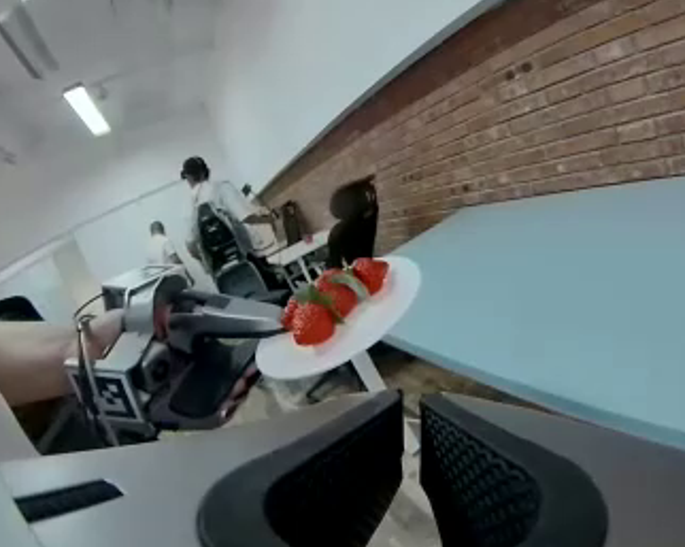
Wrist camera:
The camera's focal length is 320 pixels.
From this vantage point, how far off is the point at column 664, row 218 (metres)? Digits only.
0.452
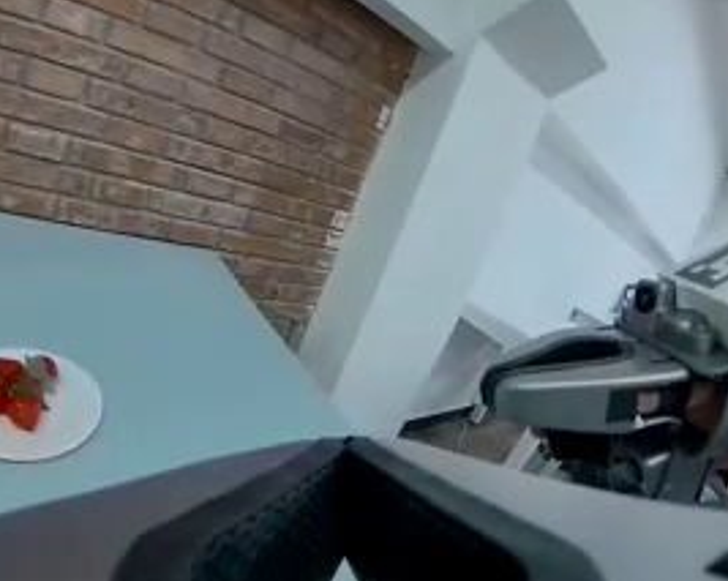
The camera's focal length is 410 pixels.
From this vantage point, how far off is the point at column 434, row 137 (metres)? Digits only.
0.968
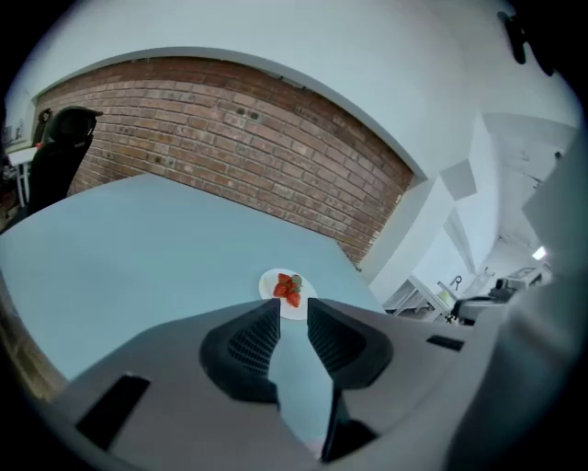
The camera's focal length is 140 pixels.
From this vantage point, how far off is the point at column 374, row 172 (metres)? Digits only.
0.748
